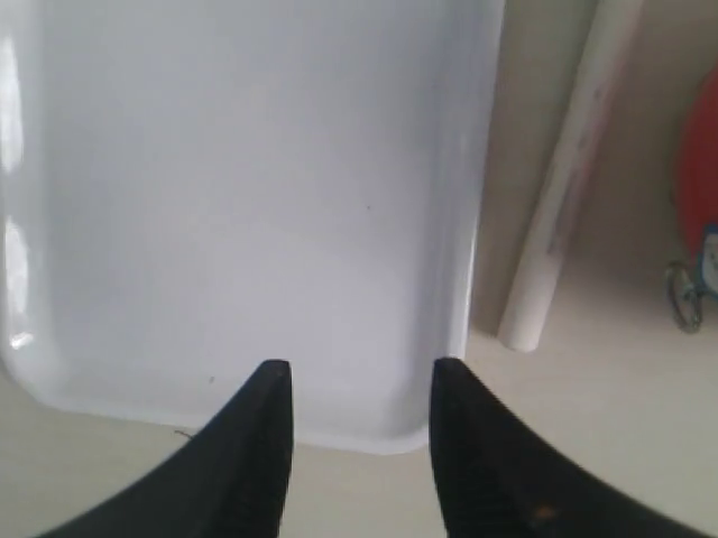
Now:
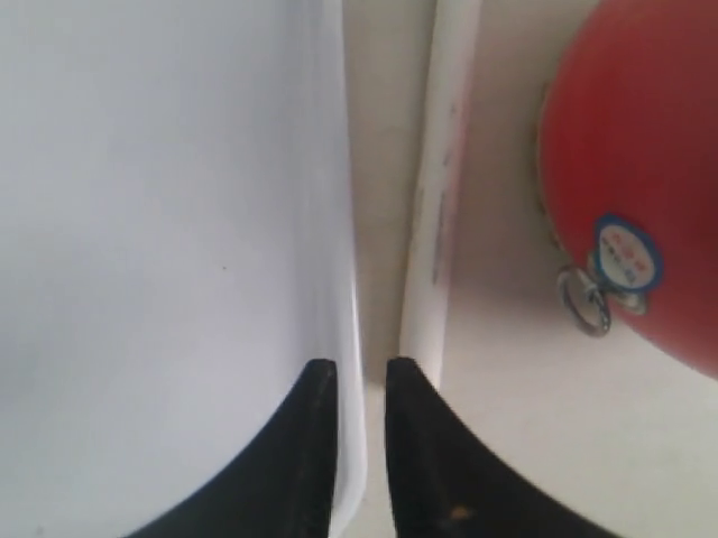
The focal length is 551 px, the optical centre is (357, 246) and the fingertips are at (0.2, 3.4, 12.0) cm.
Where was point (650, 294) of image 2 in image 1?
out of view
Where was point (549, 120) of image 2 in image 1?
[691, 119]
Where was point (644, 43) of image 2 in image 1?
out of view
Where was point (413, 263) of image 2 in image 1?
[532, 232]
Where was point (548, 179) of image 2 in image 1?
[678, 177]
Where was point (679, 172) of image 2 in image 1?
out of view
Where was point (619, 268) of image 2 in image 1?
[716, 275]
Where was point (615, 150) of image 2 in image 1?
out of view
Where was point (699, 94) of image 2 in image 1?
out of view
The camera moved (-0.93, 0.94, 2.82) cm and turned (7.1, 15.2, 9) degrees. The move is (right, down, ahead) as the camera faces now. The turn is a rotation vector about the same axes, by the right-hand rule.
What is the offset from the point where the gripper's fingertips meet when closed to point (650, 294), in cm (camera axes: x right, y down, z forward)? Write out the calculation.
Match in image 1: out of view, so can't triangulate
Depth ≈ 12.5 cm
Right of the camera = (x - centre x) · depth / focal length = (650 - 357) · 12.5 / 551 = 6.6 cm
Down from the camera = (y - centre y) · depth / focal length = (294 - 246) · 12.5 / 551 = 1.1 cm
Offset = (right, down, depth) - fingertips = (6.6, 1.1, 12.5) - (0.2, 3.4, 12.0) = (6.4, -2.3, 0.5) cm
Would the fingertips close on that exact spot? no
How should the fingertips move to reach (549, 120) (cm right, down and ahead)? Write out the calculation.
Match in image 1: (691, 119)
Lens distortion: small
Without the rotation = (691, 119) rotated by (-7.1, -15.2, -9) degrees = (495, 165)
Shift in x = 495 - 549 = -54 px
Pixels from centre = 495 - 357 = 138 px
Depth = (focal length · move right - pixels from centre · move ahead) / shift = (551 · (-0.93) - 138 · 2.82) / (-54) = (-512.43 - 389.16) / (-54) = -901.59 / (-54) = 16.7 cm
Right of the camera = (x - centre x) · depth / focal length = (549 - 357) · 16.7 / 551 = 5.8 cm
Down from the camera = (y - centre y) · depth / focal length = (120 - 246) · 16.7 / 551 = -3.8 cm
Offset = (right, down, depth) - fingertips = (5.8, -3.8, 16.7) - (0.2, 3.4, 12.0) = (5.6, -7.2, 4.7) cm
Would the fingertips close on that exact spot? no
